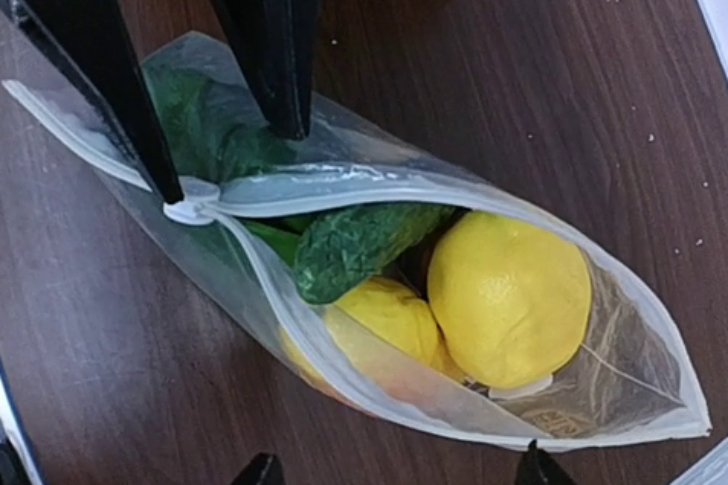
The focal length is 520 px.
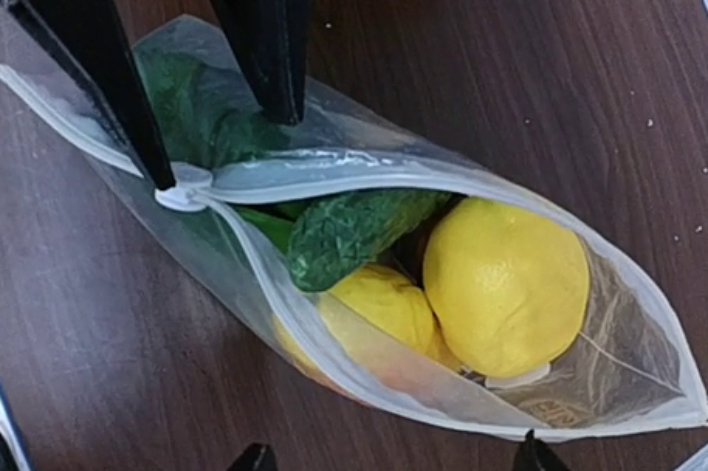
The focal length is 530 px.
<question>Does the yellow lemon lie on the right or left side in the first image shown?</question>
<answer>right</answer>
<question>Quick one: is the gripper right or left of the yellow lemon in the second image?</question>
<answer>left</answer>
